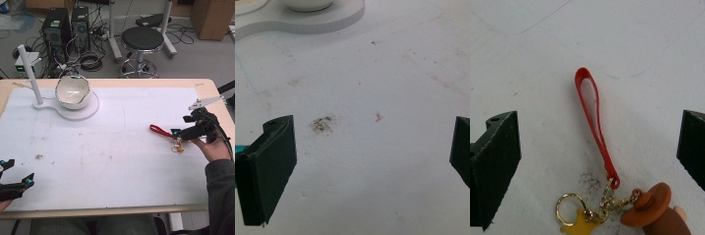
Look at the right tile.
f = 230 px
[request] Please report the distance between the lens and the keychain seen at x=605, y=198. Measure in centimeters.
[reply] 17 centimeters
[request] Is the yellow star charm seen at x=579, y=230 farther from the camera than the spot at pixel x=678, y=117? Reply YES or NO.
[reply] NO
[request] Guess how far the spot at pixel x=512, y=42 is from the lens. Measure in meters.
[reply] 0.24 meters
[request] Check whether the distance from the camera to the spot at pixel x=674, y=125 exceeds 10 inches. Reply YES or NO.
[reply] NO
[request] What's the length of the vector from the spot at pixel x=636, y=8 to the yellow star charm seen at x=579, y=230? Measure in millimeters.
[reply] 244 millimeters
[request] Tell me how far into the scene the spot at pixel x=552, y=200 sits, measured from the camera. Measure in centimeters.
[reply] 17 centimeters
